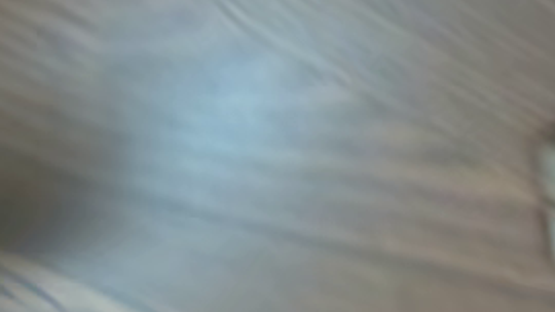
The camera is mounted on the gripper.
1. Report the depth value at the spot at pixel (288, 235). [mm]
300 millimetres.
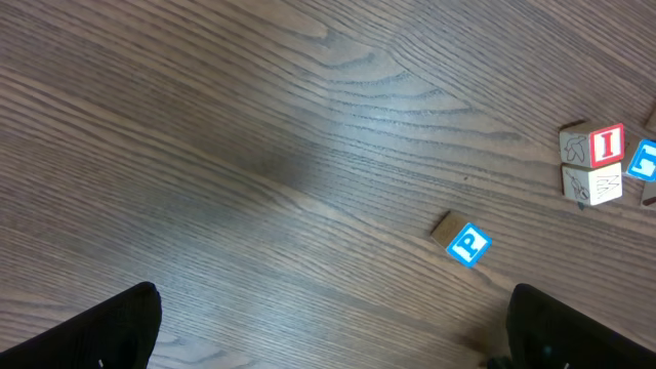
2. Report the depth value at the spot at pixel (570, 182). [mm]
293 millimetres.
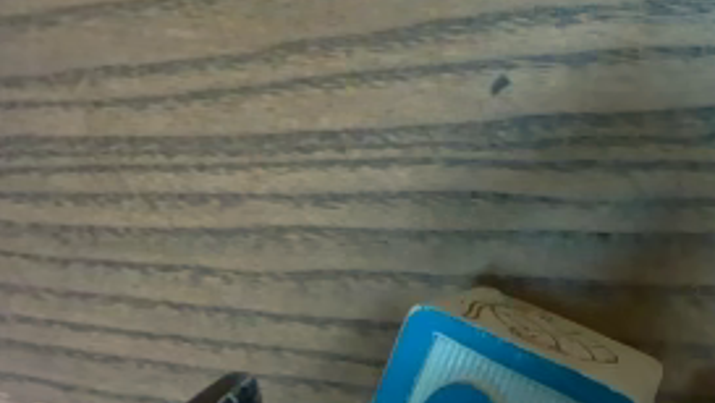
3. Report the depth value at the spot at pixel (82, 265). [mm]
162 millimetres.
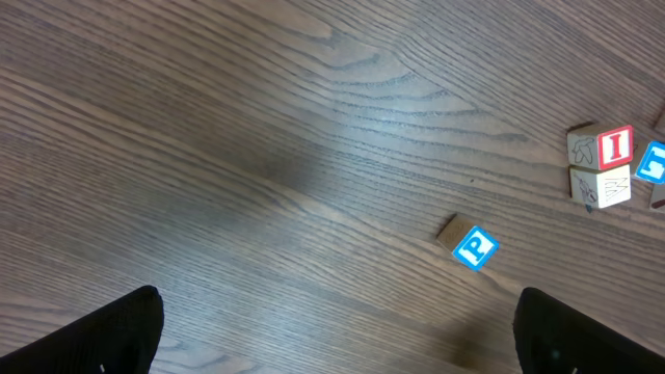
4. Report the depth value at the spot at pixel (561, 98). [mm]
284 millimetres.
